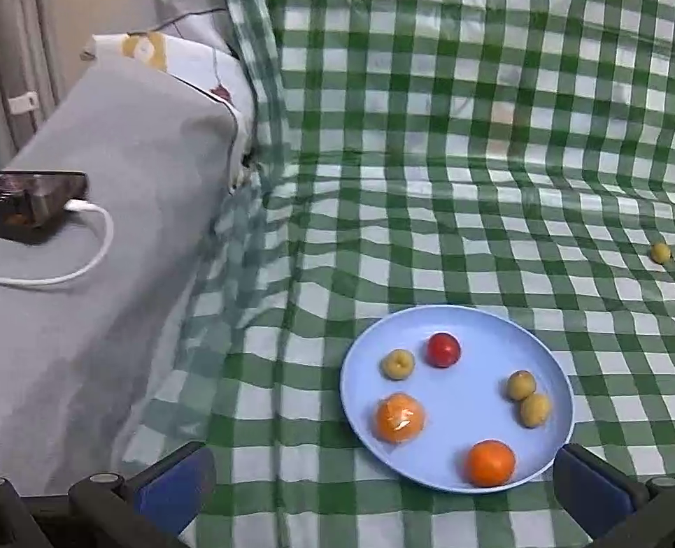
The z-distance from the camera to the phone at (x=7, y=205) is 13.3 in.
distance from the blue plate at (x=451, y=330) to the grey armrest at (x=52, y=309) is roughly 13.5 in
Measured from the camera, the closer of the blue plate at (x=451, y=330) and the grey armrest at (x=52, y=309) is the grey armrest.
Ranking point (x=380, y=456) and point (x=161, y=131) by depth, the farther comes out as point (x=161, y=131).
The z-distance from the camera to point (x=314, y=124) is 28.0 in.
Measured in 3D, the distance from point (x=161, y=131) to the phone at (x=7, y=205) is 7.4 in.
